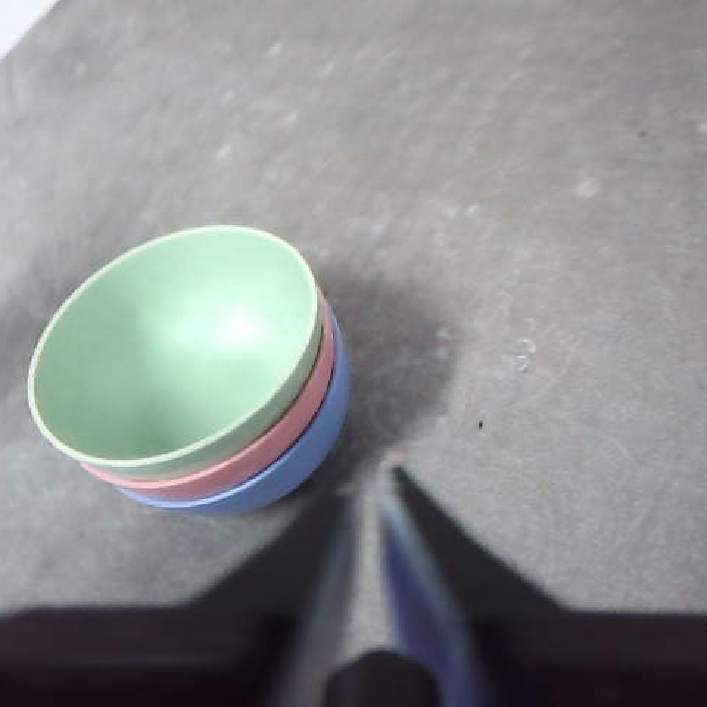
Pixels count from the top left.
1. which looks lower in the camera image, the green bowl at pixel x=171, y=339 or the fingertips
In the camera image, the fingertips appear lower than the green bowl at pixel x=171, y=339.
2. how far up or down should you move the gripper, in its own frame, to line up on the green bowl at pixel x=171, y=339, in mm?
You'd move 67 mm down.
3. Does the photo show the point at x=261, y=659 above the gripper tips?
No.
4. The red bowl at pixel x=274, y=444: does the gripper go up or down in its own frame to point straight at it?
Move down.
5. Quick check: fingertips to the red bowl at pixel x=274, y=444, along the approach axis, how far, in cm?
Estimated 15.8 cm.
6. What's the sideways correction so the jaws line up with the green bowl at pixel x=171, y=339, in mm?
My estimate is 121 mm left.
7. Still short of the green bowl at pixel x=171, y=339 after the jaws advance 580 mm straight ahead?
no
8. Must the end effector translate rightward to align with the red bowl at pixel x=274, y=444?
no
